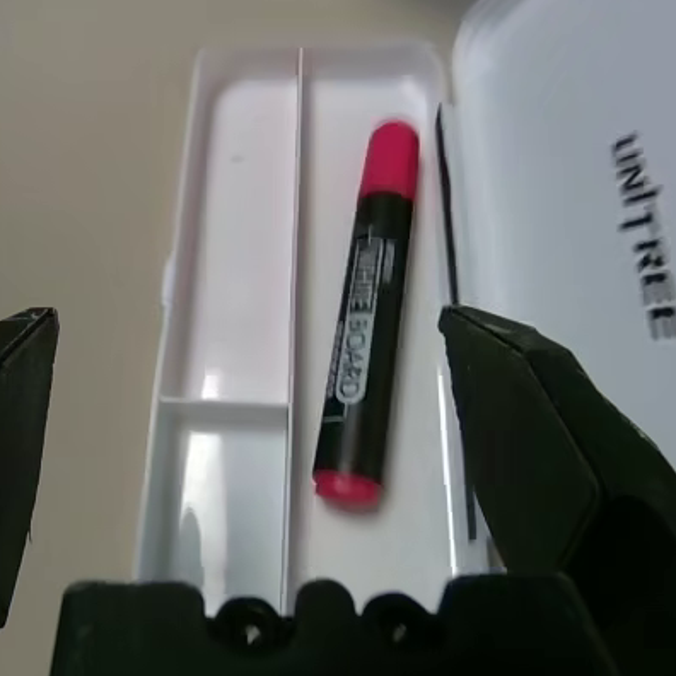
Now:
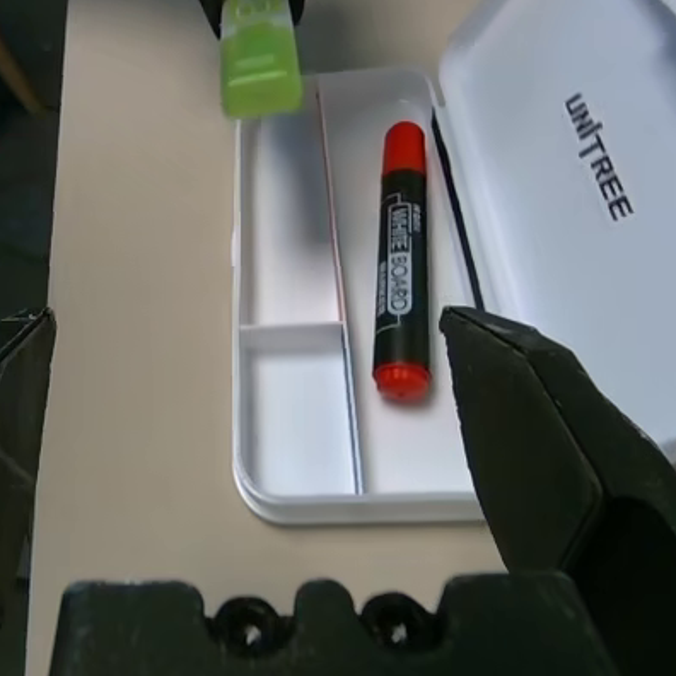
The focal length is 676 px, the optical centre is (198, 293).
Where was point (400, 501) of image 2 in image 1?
hidden
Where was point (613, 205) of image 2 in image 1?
[655, 316]
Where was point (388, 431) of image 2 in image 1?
[326, 542]
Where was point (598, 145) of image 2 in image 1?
[648, 221]
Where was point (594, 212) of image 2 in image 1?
[629, 313]
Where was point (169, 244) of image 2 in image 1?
[97, 254]
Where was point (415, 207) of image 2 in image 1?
[390, 248]
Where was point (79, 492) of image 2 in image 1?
out of view
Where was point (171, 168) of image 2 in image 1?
[111, 147]
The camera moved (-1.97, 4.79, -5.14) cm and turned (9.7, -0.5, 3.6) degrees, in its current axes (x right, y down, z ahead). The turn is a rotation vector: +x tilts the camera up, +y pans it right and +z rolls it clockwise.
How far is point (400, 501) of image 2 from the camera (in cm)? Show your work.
Same point in image 1: hidden, so can't triangulate
Depth ≈ 19.1 cm
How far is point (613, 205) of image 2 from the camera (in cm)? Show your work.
Same point in image 1: (655, 316)
Lens distortion: small
With the camera's turn undone = (655, 316) rotated by (-9.7, 0.5, -3.6) degrees = (676, 403)
Parallax in y = 403 − 205 = 198 px
Pixels from centre = 403 − 293 = 110 px
Depth = (focal length × move down − pixels from centre × move ahead) / parallax = (676 × 4.79 − 110 × (-5.14)) / 198 = (3238.04 − (-565.4)) / 198 = 3803.44 / 198 = 19.2 cm
